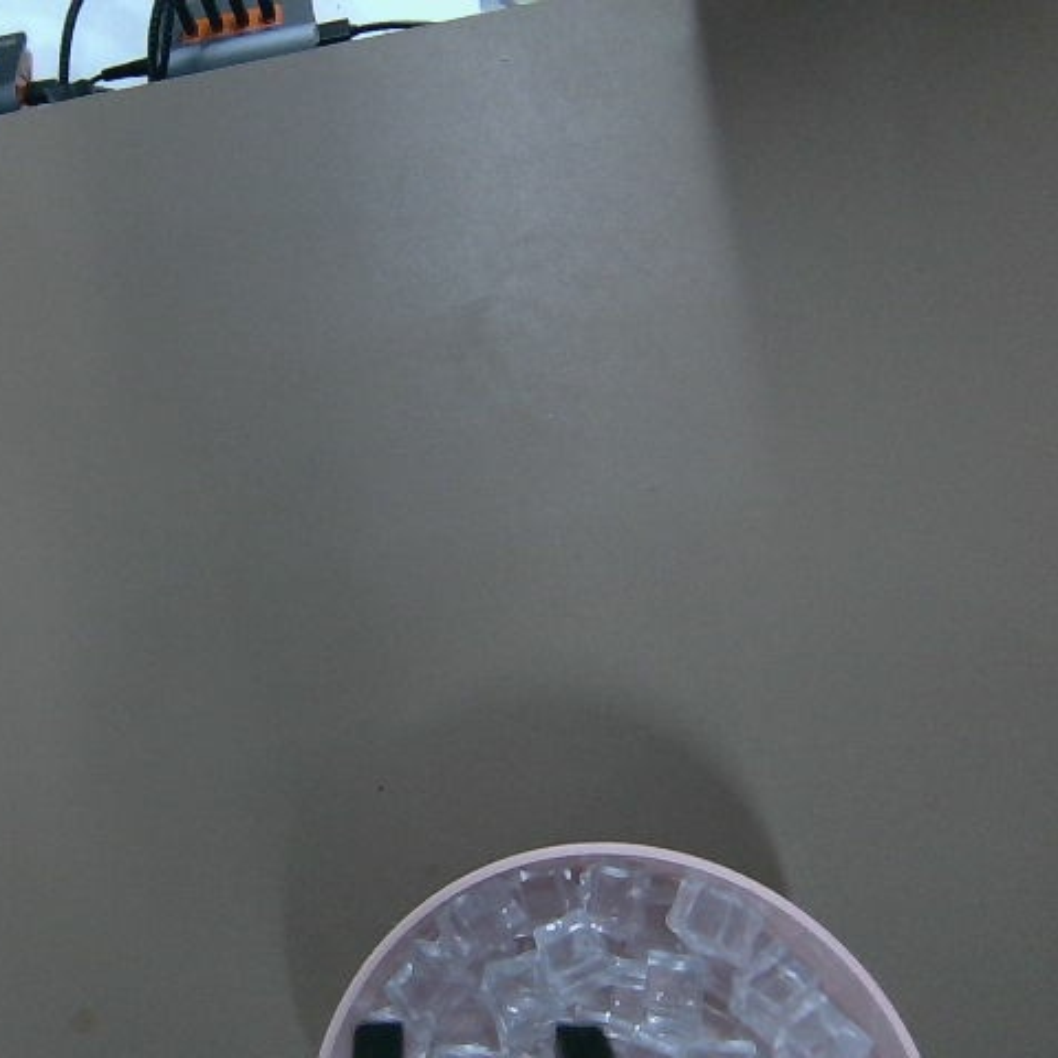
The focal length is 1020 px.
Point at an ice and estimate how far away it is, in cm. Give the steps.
Position in the image: (715, 924)
Edge pixels: (672, 904), (758, 939)
Span in pixels = √((758 − 672)² + (939 − 904)²) = 93 px
Real span ≈ 3.0 cm
Distance from the camera = focal length × real span ÷ span in pixels = 1020 × 3.0 ÷ 93 = 32.9 cm
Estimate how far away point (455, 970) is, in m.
0.364
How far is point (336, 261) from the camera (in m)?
0.468
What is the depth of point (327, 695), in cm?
44.2
